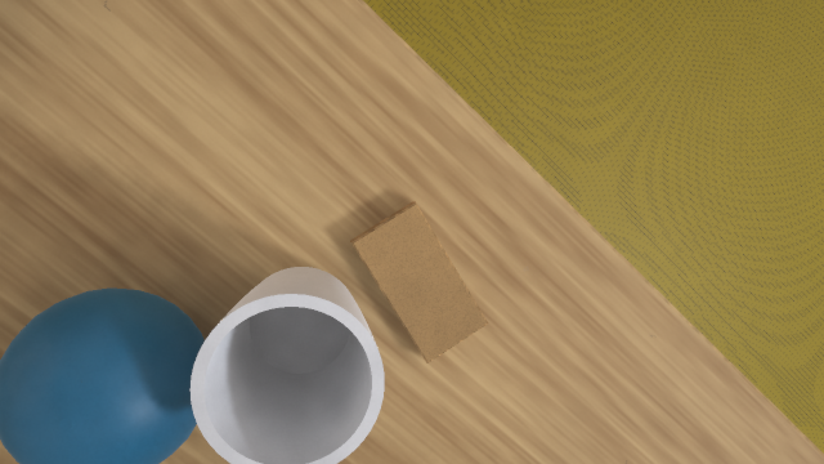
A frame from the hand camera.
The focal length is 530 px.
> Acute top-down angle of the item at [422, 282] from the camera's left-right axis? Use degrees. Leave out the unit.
59
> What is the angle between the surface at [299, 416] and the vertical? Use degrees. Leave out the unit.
3
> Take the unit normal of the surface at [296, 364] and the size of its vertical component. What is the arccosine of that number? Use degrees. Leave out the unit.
0
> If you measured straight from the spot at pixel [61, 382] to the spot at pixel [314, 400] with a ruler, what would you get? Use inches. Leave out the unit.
3
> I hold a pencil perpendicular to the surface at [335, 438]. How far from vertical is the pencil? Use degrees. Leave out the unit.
89
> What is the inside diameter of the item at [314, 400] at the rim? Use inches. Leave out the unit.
2
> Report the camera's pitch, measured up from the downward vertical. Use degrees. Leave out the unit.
11
